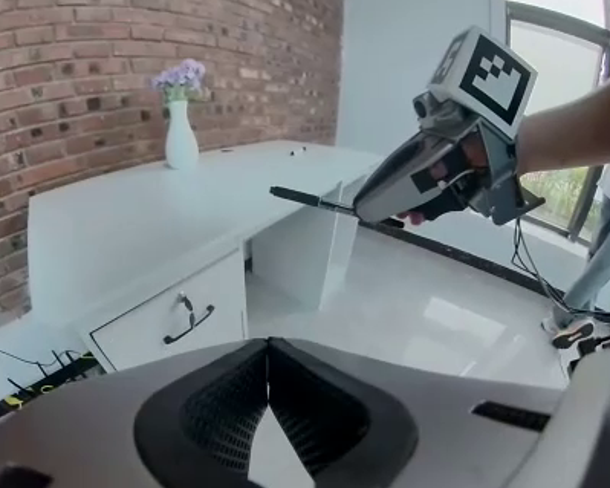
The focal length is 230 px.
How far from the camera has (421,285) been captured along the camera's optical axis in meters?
1.488

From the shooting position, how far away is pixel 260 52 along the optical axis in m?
0.929

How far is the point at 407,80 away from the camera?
1.428 meters

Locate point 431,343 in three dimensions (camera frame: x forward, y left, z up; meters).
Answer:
(1.104, -0.652, -0.507)

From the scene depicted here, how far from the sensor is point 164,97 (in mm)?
524

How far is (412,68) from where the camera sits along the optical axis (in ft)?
4.489

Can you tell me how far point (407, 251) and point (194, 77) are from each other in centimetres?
180.0

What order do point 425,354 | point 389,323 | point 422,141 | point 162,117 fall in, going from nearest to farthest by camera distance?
point 422,141 < point 162,117 < point 425,354 < point 389,323

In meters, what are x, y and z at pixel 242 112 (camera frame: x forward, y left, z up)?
(0.997, 0.293, 0.644)

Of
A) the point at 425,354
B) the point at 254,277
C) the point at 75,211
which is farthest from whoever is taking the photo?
the point at 254,277

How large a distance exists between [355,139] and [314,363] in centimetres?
201.4

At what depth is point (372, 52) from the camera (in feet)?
4.701

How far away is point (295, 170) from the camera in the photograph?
70.0 cm

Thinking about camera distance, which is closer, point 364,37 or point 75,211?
point 75,211

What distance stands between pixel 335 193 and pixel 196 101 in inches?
26.88

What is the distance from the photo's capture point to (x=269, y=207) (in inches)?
17.60

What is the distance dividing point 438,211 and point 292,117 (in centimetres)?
135.1

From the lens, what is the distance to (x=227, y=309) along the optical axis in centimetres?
49.5

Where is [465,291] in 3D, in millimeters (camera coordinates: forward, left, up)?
(1459, -1094, -332)

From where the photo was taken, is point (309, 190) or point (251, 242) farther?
point (251, 242)

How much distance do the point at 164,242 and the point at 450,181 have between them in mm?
360

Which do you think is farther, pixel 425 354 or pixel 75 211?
pixel 425 354

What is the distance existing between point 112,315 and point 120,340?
59 mm
